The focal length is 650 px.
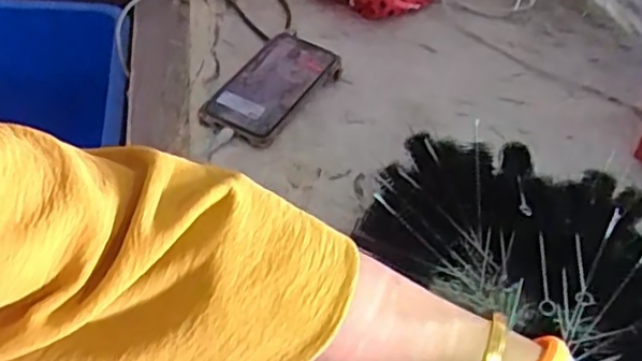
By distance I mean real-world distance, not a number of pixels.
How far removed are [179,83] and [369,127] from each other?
0.640 feet

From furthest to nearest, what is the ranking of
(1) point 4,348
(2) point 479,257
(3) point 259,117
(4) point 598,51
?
(4) point 598,51 → (3) point 259,117 → (2) point 479,257 → (1) point 4,348

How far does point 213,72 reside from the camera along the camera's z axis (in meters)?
0.643

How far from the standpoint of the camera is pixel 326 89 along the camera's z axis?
25.91 inches

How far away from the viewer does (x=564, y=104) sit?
702 millimetres

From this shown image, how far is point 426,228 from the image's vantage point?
518 millimetres

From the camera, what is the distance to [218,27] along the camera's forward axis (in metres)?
0.704

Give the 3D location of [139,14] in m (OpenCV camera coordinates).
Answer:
(-0.206, -0.188, 0.722)

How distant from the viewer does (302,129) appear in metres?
0.617

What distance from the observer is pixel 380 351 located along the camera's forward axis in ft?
0.956

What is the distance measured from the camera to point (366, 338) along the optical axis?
11.39 inches

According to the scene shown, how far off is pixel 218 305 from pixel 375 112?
408mm

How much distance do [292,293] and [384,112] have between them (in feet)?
1.305

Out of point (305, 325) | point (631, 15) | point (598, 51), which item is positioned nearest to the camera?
point (305, 325)

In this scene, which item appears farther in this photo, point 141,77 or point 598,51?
point 598,51

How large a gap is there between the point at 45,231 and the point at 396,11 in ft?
2.004

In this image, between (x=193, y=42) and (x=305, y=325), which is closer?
(x=305, y=325)

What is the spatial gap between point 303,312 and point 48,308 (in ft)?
0.343

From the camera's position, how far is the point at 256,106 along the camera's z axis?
2.001ft

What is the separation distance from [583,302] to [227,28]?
44.9cm

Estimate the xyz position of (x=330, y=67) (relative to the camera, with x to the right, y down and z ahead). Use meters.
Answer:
(0.008, -0.114, 0.660)

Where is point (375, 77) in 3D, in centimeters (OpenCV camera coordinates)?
(5.6, -10.7, 69.1)

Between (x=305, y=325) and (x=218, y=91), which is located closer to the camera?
(x=305, y=325)
